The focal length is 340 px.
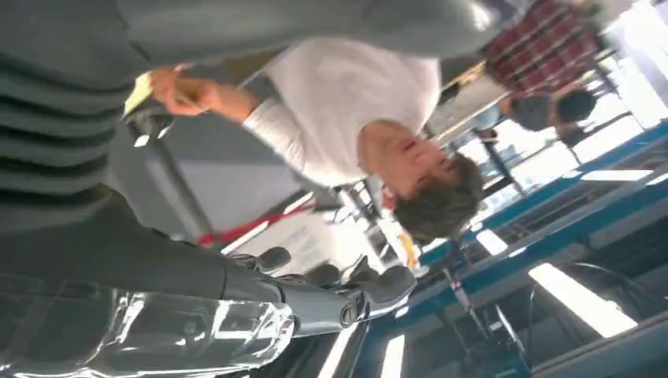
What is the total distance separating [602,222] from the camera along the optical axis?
11.305 ft

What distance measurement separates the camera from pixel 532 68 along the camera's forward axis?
5.717 ft

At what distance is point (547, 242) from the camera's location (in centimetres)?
356.5

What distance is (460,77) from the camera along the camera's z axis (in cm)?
233.7

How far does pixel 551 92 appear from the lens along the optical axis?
181.3 centimetres

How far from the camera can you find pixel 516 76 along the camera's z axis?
1.798 meters

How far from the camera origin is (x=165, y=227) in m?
1.521

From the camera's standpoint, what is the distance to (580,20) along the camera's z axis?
5.186 ft

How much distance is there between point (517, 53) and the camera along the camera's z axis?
1.749m
